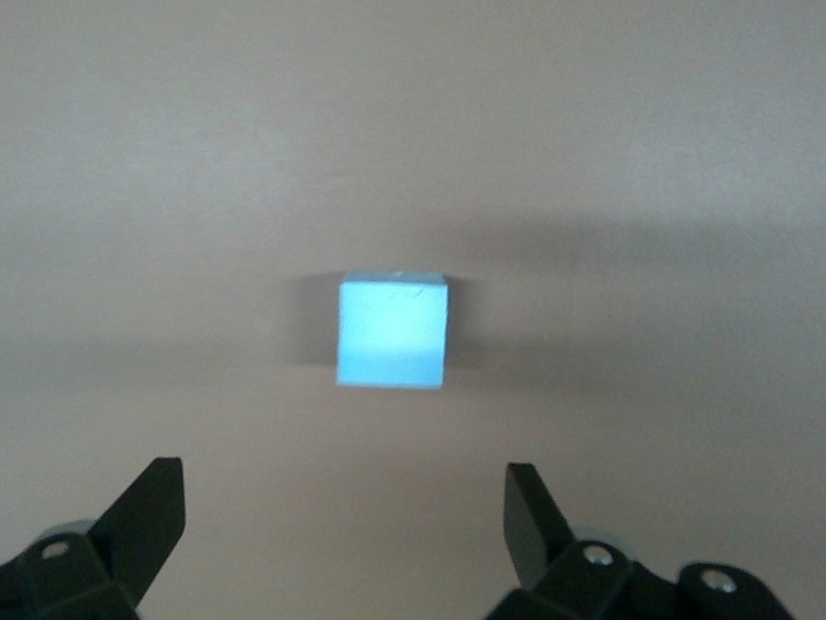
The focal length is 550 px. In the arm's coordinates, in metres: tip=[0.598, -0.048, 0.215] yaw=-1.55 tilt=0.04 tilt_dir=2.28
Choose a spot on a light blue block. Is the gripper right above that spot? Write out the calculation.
Light blue block: pixel (392, 341)
Where the gripper would land: (369, 368)
Offset right in the image: about 0.013 m
Offset up in the image: about 0.015 m
Image right, in the arm's axes = (cos(yaw), sin(yaw)) = (cos(-1.55), sin(-1.55)) = (0.021, -1.000)
Image up, in the arm's axes = (-sin(yaw), cos(yaw)) = (1.000, 0.021)
Move = offset right * image right + offset up * image up = 0.013 * (0.021, -1.000) + 0.015 * (1.000, 0.021) = (0.015, -0.013) m
Goal = tip + move = (0.598, -0.048) + (0.015, -0.013) = (0.613, -0.061) m
Length of the move = sqrt(0.015^2 + (-0.013)^2) = 0.01985 m
Lined up (within 0.02 m)? 0.01985 < 0.02, so yes
